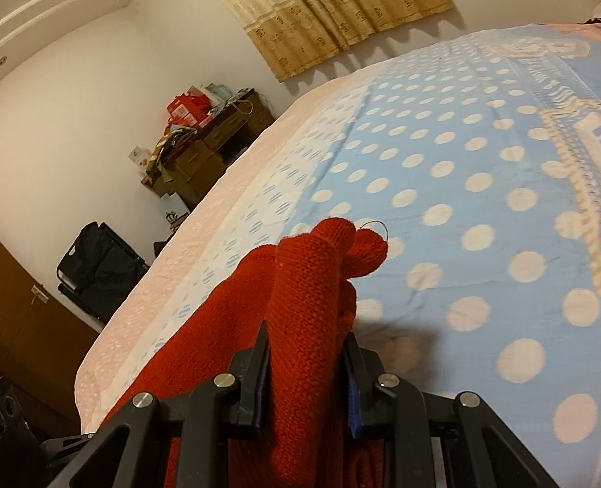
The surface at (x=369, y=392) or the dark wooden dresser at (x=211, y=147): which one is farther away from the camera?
Probably the dark wooden dresser at (x=211, y=147).
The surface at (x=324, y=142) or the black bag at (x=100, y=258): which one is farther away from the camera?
Probably the black bag at (x=100, y=258).
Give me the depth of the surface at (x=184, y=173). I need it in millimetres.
1687 millimetres, roughly.
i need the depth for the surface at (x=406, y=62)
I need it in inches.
The surface at (x=406, y=62) sits about 27.9 inches away.
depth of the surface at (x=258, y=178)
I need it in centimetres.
62.9 centimetres.
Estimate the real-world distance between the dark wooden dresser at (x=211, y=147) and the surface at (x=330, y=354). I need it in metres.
The distance is about 2.070 metres.
